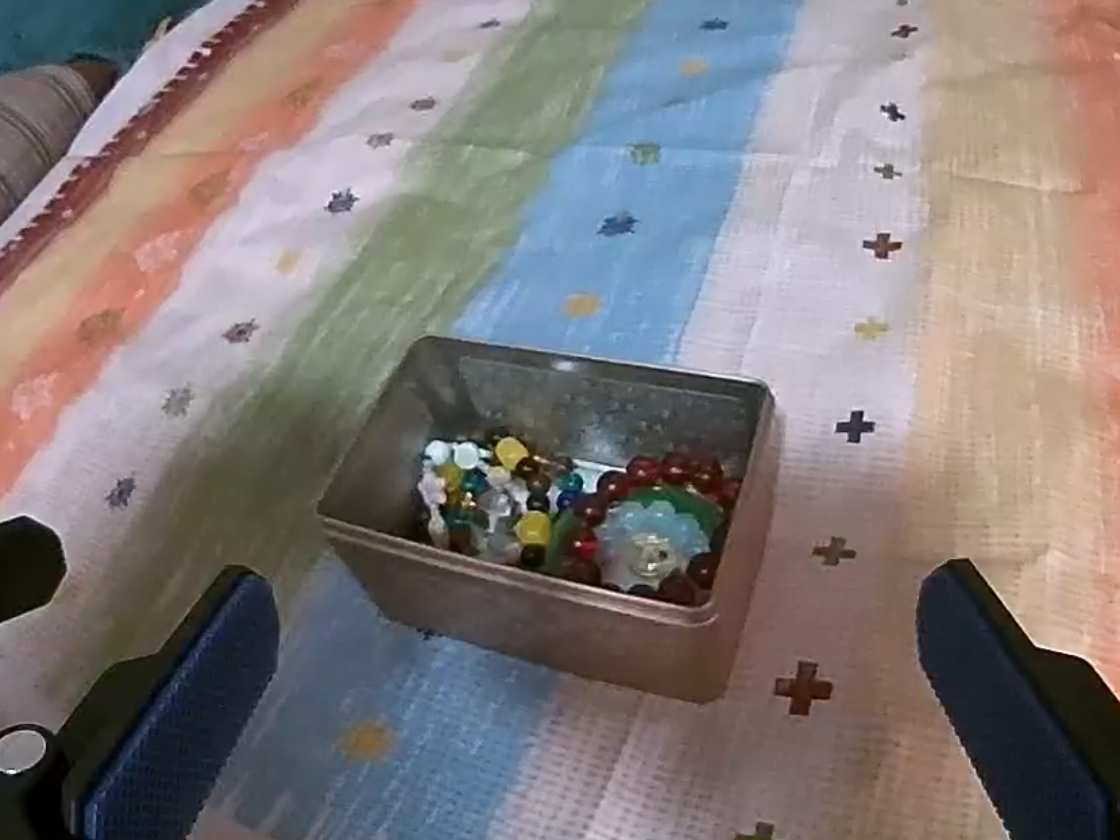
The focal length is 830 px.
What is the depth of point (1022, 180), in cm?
41.6
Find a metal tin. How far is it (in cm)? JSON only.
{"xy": [586, 407], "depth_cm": 32.1}
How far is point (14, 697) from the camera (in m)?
0.282
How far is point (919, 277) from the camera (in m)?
0.382
